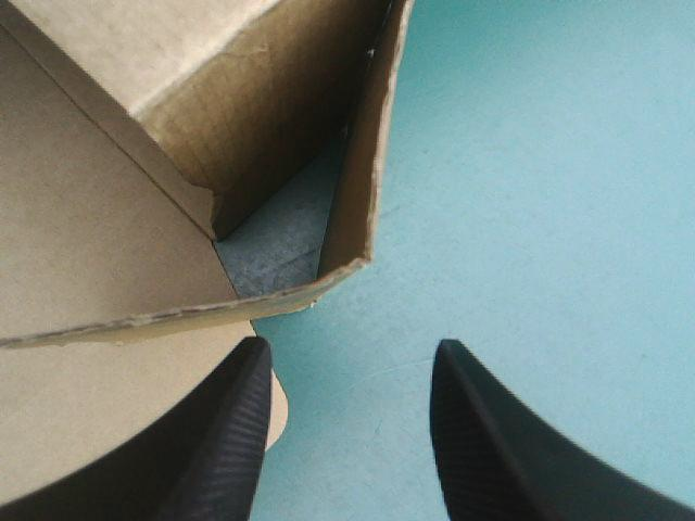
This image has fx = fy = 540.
| closest between the surface at x=294, y=280 and the surface at x=610, y=102 | the surface at x=294, y=280 |
| sensor-to-surface at x=413, y=288 distance | 0.294 meters |
| farthest of the surface at x=576, y=163 and the surface at x=363, y=491 | the surface at x=576, y=163 |
| camera depth of the surface at x=162, y=279 | 0.274 meters |
| range to the surface at x=365, y=495 | 0.275 meters |
| Euclidean the surface at x=294, y=280–the surface at x=363, y=491 | 0.113 meters |
